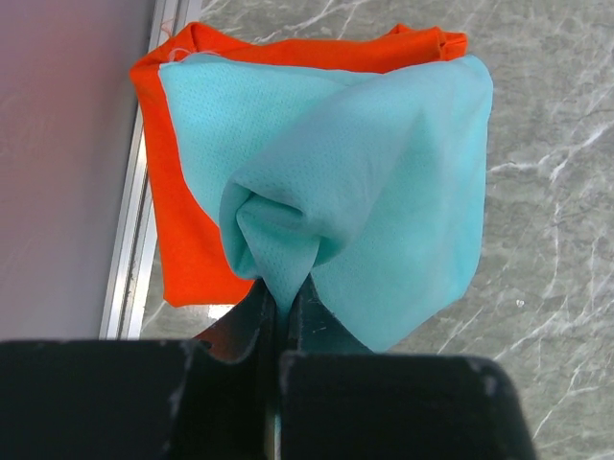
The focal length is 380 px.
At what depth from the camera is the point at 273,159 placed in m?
0.11

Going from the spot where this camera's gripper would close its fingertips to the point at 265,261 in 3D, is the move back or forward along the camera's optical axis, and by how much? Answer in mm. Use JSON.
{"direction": "back", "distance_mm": 36}

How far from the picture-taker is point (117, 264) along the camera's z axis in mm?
344

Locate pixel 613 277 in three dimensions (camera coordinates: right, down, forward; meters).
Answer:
(0.275, 0.040, 0.332)

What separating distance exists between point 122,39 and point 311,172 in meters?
0.26

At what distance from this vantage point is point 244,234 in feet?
0.37

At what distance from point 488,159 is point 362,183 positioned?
23.7cm

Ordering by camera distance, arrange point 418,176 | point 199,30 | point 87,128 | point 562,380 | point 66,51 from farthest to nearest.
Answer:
point 562,380, point 199,30, point 87,128, point 66,51, point 418,176

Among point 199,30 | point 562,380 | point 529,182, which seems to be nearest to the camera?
point 199,30

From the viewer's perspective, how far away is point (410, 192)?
0.548 ft

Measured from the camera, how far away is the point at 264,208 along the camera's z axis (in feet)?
0.37

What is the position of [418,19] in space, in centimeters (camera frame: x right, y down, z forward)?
(9.2, -17.3, 30.3)

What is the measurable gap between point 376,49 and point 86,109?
21.0 cm

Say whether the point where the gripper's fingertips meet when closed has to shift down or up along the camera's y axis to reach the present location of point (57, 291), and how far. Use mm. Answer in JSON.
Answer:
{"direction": "down", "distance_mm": 27}

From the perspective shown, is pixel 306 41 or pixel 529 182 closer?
pixel 306 41

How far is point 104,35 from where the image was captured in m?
0.27

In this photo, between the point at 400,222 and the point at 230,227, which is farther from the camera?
the point at 400,222

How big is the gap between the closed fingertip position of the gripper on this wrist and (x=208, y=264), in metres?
0.16

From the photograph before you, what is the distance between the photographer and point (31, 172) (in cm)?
22.7

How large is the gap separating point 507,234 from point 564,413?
0.594 feet

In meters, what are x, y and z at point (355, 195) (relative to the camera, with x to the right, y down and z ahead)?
(0.017, -0.012, 0.126)

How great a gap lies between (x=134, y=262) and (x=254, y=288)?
0.844 feet

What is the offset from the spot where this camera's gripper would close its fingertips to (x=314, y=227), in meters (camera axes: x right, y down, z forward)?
(0.009, -0.019, -0.032)

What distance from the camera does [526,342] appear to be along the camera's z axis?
33.7 centimetres

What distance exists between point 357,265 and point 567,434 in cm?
34.1

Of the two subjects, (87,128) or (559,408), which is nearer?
(87,128)

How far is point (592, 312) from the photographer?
335mm
